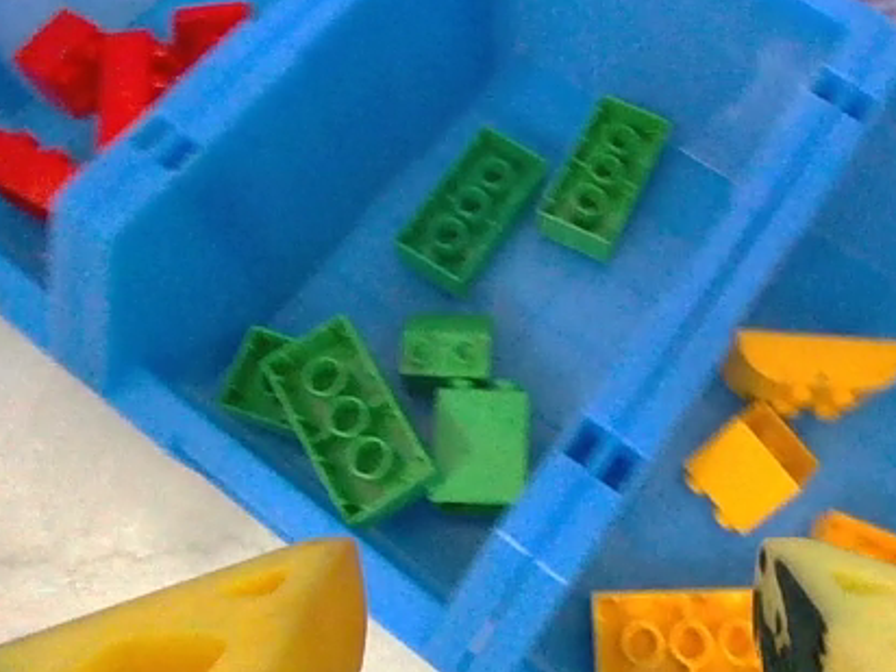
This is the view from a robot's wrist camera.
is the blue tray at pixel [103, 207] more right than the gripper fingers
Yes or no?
No

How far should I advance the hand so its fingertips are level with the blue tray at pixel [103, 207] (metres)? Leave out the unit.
0.149

